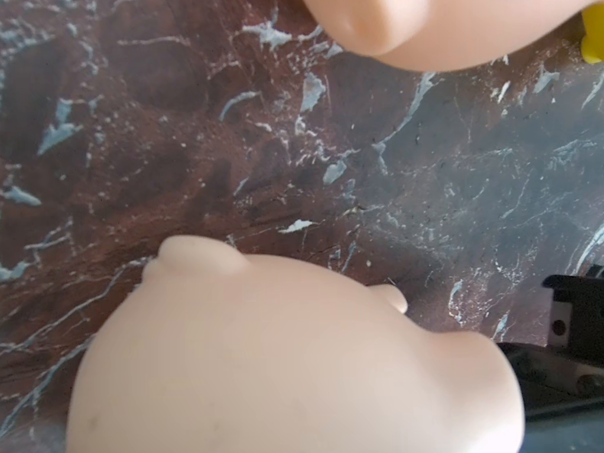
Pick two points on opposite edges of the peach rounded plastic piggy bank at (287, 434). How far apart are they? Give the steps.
True size: about 9.3 cm
Endpoints: (68, 434), (522, 434)
Apparent size = 522 - 68 = 454 px
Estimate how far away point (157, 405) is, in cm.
7.3
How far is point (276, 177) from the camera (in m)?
0.158
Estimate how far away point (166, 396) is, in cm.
7.3
